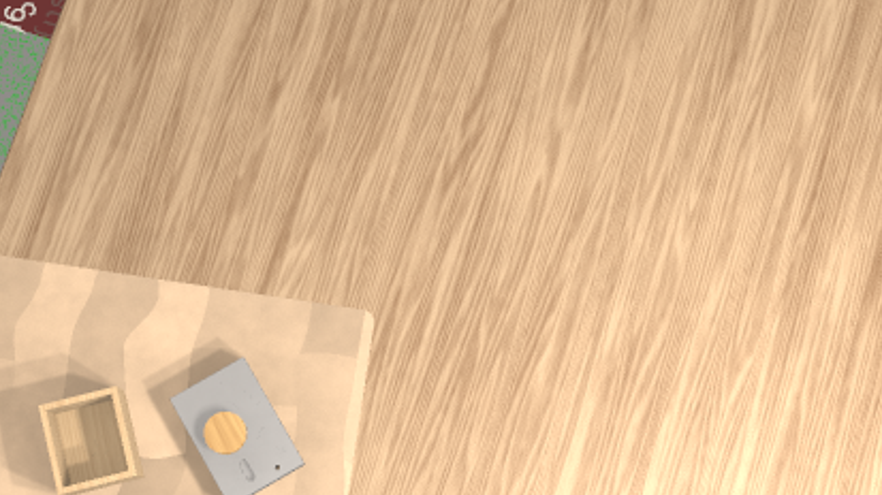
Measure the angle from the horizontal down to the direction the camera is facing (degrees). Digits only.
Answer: 78
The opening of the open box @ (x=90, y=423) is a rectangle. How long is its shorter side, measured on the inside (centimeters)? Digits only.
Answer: 5.3
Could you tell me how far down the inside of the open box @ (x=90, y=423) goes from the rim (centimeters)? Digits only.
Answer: 3.8
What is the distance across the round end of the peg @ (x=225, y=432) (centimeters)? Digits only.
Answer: 3.4
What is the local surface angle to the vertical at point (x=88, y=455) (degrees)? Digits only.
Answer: 90
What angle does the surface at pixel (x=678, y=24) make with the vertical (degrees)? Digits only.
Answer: 90
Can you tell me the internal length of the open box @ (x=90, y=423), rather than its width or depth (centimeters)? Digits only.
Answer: 6.2
